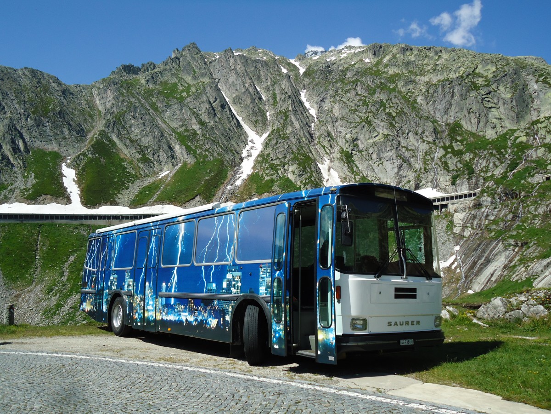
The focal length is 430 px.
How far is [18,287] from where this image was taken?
64.2 meters

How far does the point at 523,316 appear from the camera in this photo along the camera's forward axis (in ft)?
55.0

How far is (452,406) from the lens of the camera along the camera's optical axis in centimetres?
681

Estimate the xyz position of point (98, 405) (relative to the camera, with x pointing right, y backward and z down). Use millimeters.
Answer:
(-2873, -6992, 3223)

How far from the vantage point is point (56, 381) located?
29.3ft

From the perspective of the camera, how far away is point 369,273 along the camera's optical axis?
939 cm

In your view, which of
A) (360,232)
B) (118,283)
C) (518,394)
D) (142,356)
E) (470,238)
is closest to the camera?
(518,394)

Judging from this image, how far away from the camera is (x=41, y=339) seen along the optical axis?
17406 millimetres

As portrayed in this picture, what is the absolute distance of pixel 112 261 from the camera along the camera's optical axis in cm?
1914

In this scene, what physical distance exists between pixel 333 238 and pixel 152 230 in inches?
368

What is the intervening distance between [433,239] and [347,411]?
5.78m

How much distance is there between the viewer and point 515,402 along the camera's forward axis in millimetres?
7148

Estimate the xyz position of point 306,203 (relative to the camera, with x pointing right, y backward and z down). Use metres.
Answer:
(0.75, -10.30, -0.08)

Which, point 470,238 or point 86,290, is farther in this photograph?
point 470,238

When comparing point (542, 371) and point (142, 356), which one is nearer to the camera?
point (542, 371)

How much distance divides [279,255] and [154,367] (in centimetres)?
411

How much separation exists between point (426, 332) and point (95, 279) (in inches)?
622

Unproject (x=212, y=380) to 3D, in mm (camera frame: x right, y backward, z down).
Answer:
(-1293, -8891, 3577)

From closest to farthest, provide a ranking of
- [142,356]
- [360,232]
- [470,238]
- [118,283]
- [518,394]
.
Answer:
[518,394]
[360,232]
[142,356]
[118,283]
[470,238]

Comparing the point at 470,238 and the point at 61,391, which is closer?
the point at 61,391

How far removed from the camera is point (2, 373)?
391 inches

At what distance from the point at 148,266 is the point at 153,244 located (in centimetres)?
84

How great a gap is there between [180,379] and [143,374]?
3.70 ft
